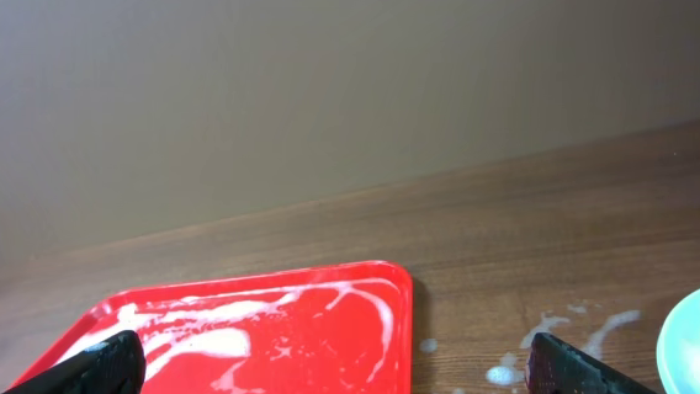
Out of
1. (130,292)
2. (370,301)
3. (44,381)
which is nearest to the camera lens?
(44,381)

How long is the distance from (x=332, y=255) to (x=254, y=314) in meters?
0.120

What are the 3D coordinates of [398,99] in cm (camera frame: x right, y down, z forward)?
(6.9, -13.9, 57.5)

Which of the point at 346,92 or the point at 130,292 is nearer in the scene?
the point at 130,292

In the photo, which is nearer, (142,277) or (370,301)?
(370,301)

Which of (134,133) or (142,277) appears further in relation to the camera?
(134,133)

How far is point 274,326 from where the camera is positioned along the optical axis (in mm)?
391

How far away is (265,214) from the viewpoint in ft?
2.132

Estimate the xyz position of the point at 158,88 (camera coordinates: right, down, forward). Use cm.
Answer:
(-28.8, -16.4, 59.1)

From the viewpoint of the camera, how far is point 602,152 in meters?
0.549

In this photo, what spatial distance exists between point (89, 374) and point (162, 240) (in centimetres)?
65.6

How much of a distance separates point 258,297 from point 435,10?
1.380 feet

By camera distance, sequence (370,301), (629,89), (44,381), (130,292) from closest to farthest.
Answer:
(44,381), (370,301), (130,292), (629,89)

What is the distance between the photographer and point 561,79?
1.806 ft

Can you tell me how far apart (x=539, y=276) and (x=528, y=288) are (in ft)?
0.067

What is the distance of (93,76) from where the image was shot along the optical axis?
23.24 inches

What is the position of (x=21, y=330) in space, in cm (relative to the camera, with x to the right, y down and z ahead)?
(-44.4, 18.1, 51.6)

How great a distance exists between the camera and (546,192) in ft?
1.623

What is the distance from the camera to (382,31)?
538mm

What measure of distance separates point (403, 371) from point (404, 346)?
0.025m

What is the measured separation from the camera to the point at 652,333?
0.945 feet

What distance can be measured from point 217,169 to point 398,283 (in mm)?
381

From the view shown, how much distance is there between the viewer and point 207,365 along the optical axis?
0.365 metres
